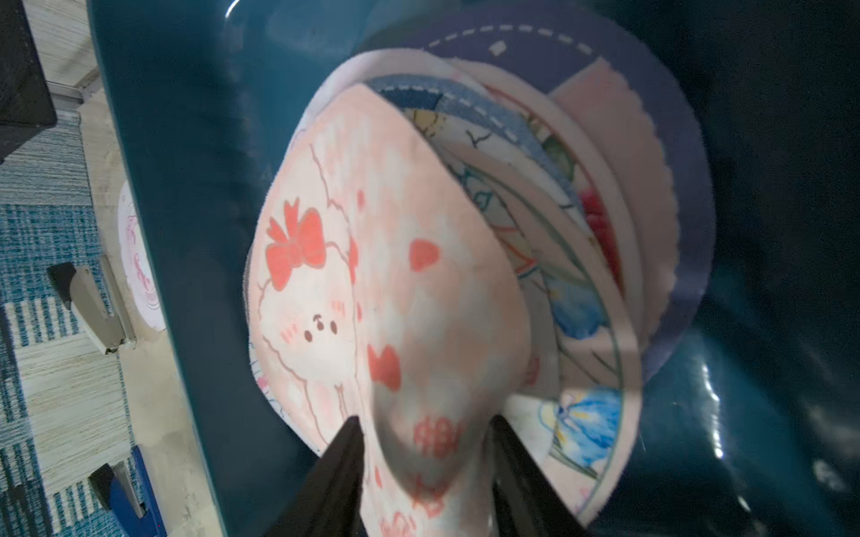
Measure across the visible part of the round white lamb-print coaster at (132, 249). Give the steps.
Physical size ≈ 17.2 cm
Edge pixels: (119, 199), (152, 327)
Size in the image = √((152 - 119)² + (327 - 199)²) = 132 px
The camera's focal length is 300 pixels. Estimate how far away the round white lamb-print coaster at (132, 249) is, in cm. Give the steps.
Distance = focal length × physical size / size in the image = 300 × 17.2 / 132 = 39.1 cm
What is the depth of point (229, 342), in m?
0.182
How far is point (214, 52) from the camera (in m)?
0.201
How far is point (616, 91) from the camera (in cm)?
9.7
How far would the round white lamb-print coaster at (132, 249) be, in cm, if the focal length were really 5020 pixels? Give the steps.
Distance = focal length × physical size / size in the image = 5020 × 17.2 / 132 = 654.1 cm
